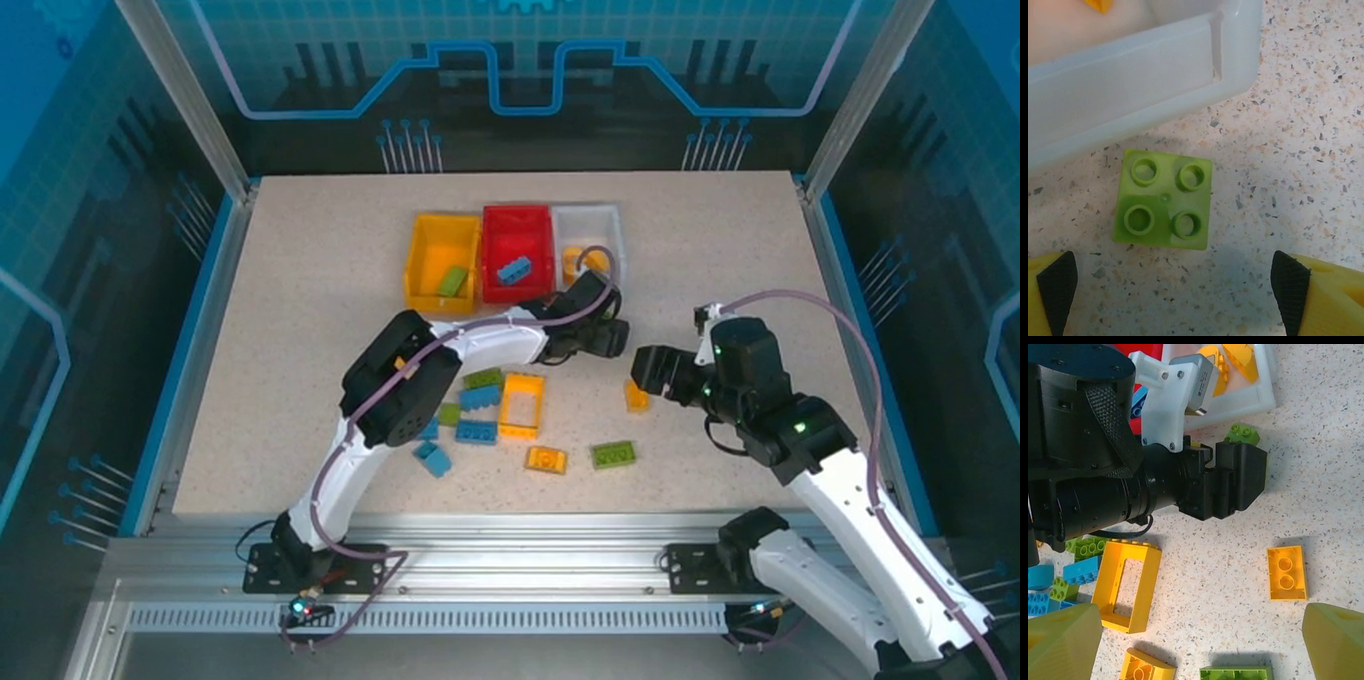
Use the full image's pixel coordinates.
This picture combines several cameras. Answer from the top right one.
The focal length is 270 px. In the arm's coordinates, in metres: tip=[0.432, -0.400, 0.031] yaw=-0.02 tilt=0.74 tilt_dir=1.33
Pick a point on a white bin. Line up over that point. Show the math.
White bin: at (1087, 91)
Spot straight below the gripper: (1167, 264)
Error right in the image: about -0.030 m
Error up in the image: about 0.048 m
Image right, in the arm's axes = (cos(yaw), sin(yaw)) = (cos(-0.02), sin(-0.02)) = (1.000, -0.020)
Image up, in the arm's axes = (-sin(yaw), cos(yaw)) = (0.020, 1.000)
Move = error right * image right + error up * image up = -0.030 * (1.000, -0.020) + 0.048 * (0.020, 1.000) = (-0.029, 0.049) m
New position = tip + move = (0.432, -0.400) + (-0.029, 0.049) = (0.403, -0.351) m
Length of the move = sqrt((-0.029)^2 + 0.049^2) = 0.057 m
Lined up before moving (within 0.02 m)? 0.057 >= 0.02, so no
